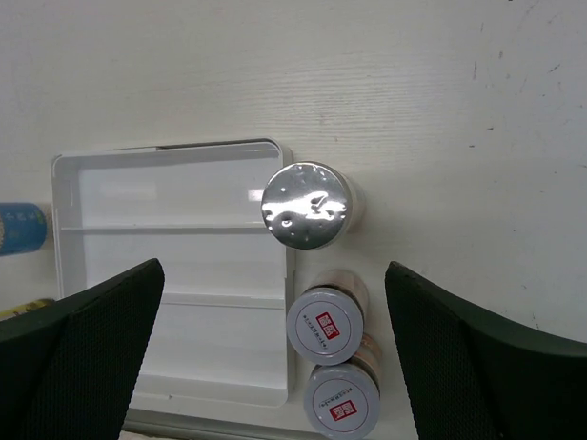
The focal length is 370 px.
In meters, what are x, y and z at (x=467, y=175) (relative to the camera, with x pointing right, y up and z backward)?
(0.163, 0.042, -0.351)

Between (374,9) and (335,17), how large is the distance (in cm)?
3.7

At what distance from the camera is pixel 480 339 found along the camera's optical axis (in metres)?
0.07

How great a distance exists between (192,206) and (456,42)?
311 mm

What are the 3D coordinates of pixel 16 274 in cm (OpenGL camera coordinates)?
(-37.1, -7.3, -48.9)

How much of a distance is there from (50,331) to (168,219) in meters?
0.35

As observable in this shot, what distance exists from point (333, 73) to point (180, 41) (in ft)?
0.58

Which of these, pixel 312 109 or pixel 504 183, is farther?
pixel 312 109

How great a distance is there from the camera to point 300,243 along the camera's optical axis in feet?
0.79

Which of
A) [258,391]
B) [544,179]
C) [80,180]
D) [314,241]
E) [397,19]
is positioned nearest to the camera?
[314,241]

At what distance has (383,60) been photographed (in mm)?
364

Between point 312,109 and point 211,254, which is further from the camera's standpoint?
point 211,254

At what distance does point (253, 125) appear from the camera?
399 millimetres

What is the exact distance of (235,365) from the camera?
1.357ft

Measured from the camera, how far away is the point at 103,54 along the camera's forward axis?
0.44 metres

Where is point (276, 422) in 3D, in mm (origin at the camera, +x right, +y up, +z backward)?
(-19, -226, -409)

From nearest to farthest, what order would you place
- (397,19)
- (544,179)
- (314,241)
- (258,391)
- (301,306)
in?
(314,241)
(301,306)
(544,179)
(397,19)
(258,391)

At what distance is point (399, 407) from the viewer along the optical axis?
37.6cm

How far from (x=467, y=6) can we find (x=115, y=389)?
1.319 feet

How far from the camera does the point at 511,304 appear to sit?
13.65 inches

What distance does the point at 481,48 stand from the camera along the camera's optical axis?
13.51 inches

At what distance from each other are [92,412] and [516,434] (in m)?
0.10
